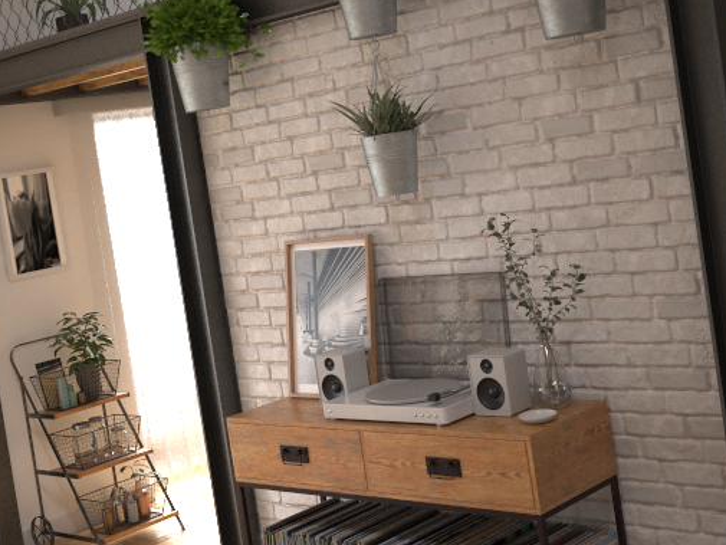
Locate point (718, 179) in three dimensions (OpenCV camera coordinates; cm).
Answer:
(98, -26, 367)

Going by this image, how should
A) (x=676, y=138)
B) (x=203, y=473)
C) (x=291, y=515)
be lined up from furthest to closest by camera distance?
1. (x=203, y=473)
2. (x=291, y=515)
3. (x=676, y=138)

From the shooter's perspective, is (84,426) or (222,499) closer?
(222,499)

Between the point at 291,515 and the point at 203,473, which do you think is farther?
the point at 203,473

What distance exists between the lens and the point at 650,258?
3.89 m

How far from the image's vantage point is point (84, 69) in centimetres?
534

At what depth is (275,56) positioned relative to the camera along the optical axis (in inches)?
186

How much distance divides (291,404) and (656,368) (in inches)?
52.3

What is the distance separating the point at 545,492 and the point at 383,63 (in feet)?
5.10

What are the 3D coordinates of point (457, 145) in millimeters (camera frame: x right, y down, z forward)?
(310, -419, 4257)

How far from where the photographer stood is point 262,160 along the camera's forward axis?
4849 mm

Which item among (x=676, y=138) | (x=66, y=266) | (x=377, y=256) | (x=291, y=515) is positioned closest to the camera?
(x=676, y=138)

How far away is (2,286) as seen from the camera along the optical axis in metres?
6.61

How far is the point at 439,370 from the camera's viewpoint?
4.43 m

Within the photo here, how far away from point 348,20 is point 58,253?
3.26 metres

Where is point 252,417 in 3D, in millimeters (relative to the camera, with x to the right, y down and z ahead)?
(-390, 509, 4481)

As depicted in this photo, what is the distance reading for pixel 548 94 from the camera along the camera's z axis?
4008mm

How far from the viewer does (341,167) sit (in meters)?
4.60

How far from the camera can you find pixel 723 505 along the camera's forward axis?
3885 mm

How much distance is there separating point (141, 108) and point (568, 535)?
13.7 feet

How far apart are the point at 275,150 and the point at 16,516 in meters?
2.77

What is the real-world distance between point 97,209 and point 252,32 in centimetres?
262

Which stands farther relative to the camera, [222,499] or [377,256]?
[222,499]
